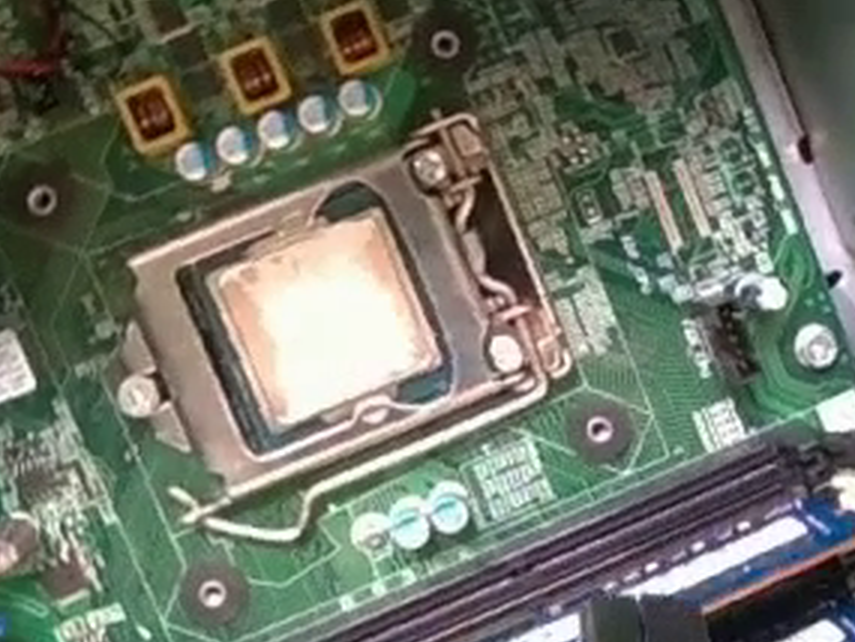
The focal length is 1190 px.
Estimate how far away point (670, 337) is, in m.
0.220
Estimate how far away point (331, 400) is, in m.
0.208
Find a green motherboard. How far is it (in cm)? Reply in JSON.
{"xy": [229, 205], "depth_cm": 20.8}
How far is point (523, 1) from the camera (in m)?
0.214
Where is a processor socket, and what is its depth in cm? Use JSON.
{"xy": [331, 331], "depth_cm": 20.7}
